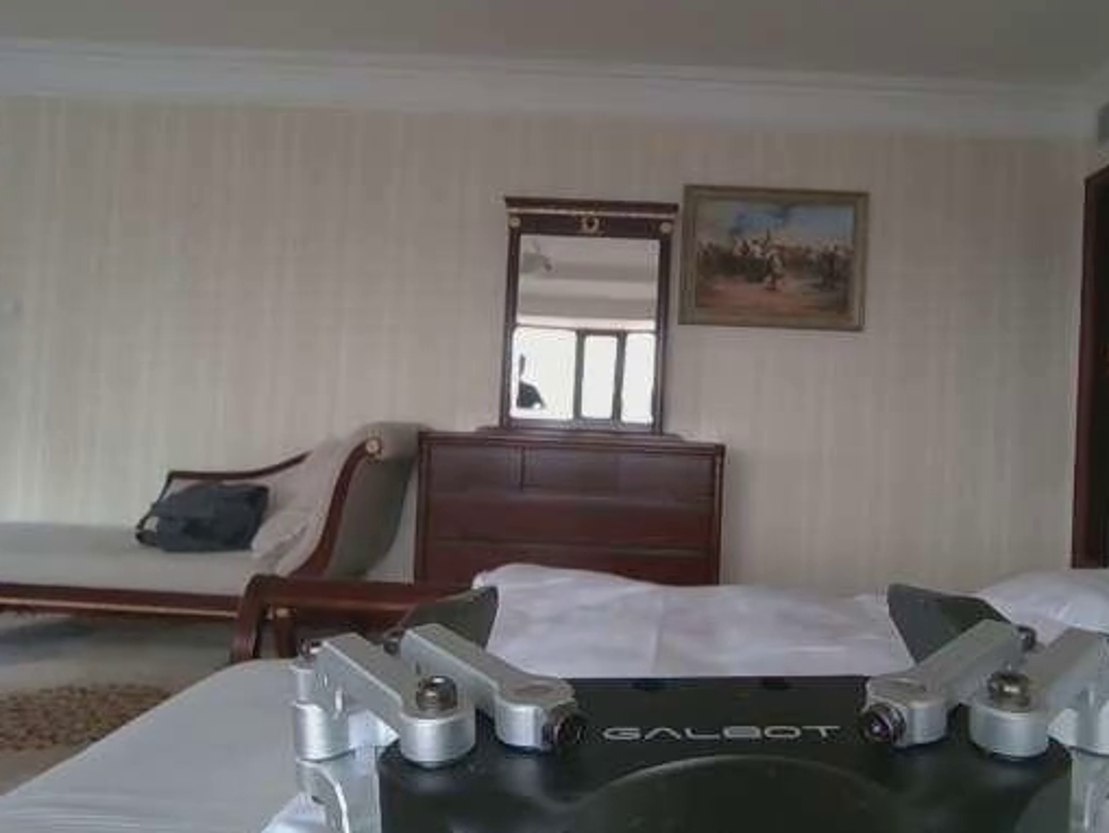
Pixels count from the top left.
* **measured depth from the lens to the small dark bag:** 3.1m
